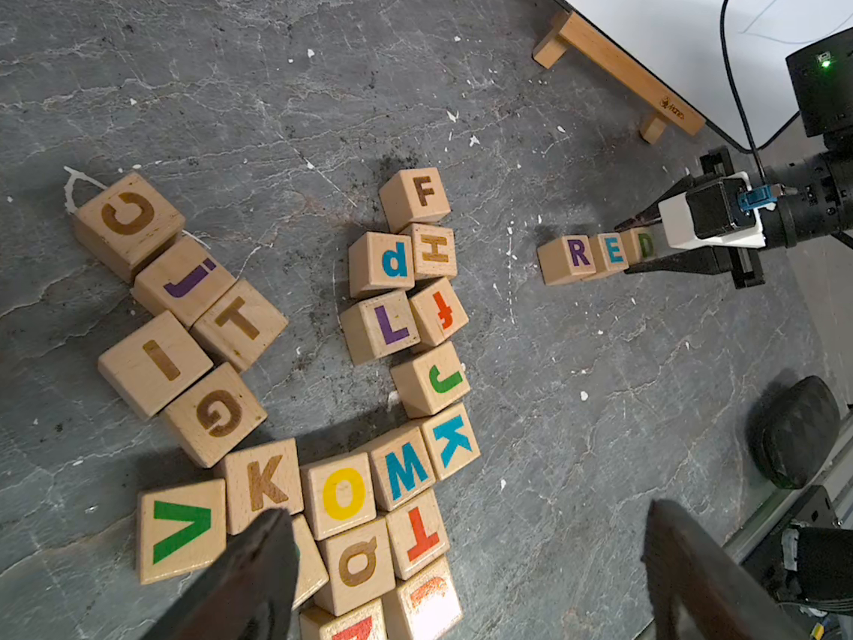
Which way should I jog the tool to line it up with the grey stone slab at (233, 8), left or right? Left.
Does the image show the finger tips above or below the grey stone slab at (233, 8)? Below.
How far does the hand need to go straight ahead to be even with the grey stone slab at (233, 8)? 27.9 centimetres.
